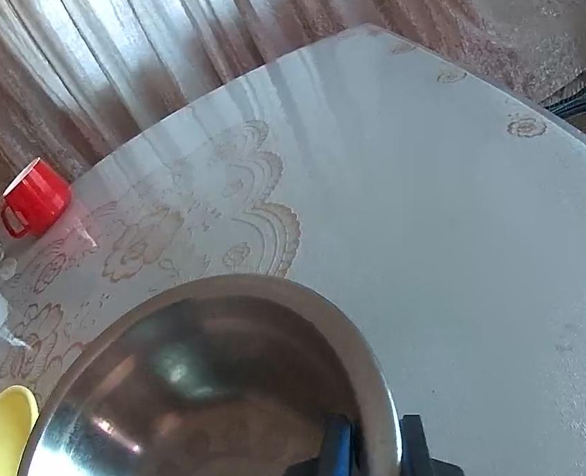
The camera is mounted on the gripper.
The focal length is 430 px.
For my depth test, please say which of the spot at pixel column 585, row 7 and the spot at pixel column 526, row 224 is the farther object. the spot at pixel column 585, row 7
Estimate the distance between the camera and the spot at pixel column 473, row 41. 124.0 centimeters
How much farther off is the spot at pixel column 66, row 12 than the spot at pixel column 243, row 195? 97.2 centimeters
The spot at pixel column 549, row 66 and the spot at pixel column 286, row 131: which of them is farther from the lens? the spot at pixel column 549, row 66
